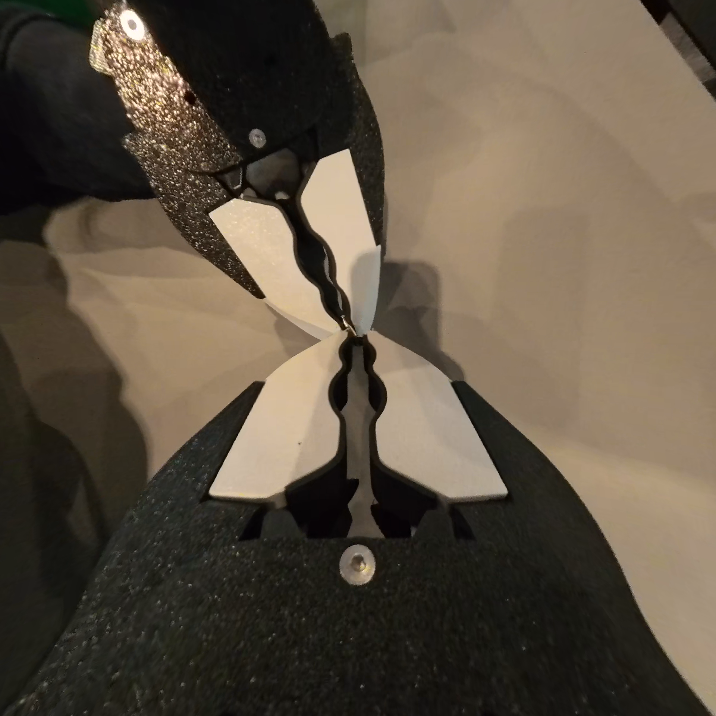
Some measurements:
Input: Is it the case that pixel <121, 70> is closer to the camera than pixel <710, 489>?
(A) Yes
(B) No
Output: A
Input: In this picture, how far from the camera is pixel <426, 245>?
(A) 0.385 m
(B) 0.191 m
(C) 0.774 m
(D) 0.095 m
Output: B
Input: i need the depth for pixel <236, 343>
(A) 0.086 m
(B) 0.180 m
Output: B
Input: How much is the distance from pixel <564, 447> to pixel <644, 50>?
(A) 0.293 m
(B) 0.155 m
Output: A
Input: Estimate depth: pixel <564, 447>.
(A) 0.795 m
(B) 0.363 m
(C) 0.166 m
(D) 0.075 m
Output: C
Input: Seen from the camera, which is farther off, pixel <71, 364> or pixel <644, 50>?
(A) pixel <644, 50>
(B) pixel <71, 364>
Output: A
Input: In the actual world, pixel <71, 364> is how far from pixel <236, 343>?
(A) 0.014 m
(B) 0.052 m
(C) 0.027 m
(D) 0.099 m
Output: D
